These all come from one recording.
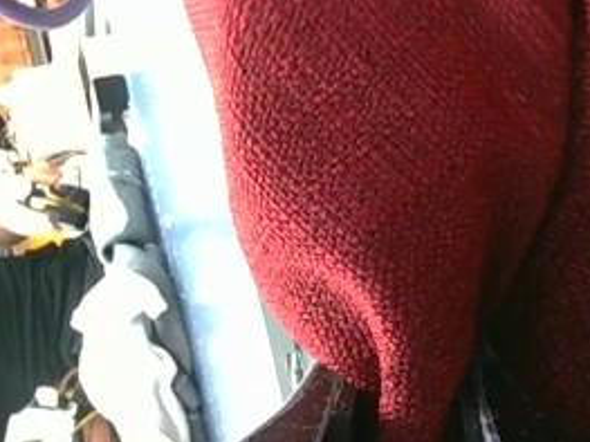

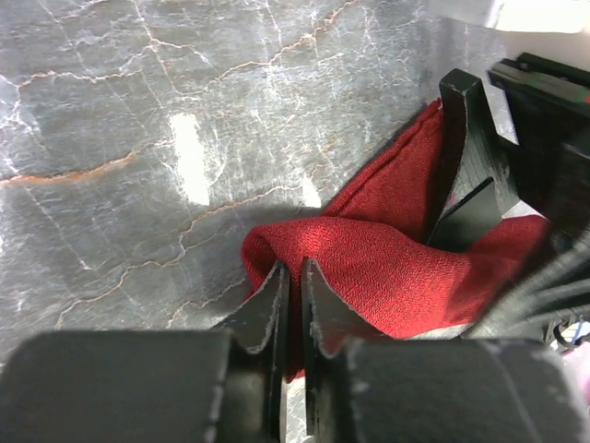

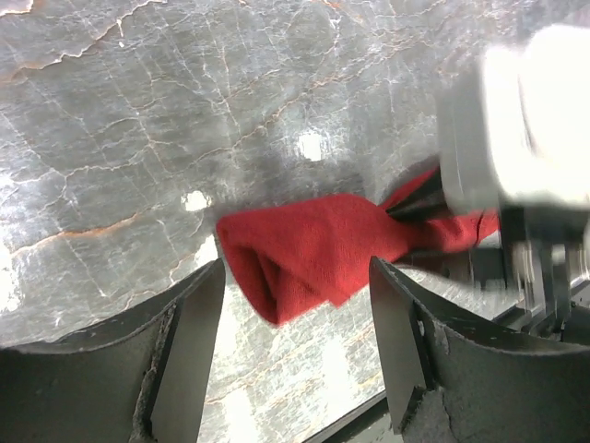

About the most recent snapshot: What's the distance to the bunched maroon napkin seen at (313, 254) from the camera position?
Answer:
That's 19.2 cm.
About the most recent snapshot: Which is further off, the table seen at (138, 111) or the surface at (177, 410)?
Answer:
The table seen at (138, 111), it's more distant.
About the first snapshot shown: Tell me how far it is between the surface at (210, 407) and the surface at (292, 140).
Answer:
I'd say 56.2 cm.
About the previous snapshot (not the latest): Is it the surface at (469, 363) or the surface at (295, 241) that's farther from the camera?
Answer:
The surface at (295, 241) is further.
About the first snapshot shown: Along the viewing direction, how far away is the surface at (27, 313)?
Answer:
Looks like 107.9 cm.
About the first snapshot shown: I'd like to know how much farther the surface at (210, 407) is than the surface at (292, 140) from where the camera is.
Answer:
The surface at (210, 407) sits 54.1 cm further back.
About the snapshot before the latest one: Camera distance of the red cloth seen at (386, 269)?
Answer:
Maybe 15.8 cm.
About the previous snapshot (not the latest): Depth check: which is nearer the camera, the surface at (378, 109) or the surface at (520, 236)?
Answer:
The nearer one is the surface at (378, 109).
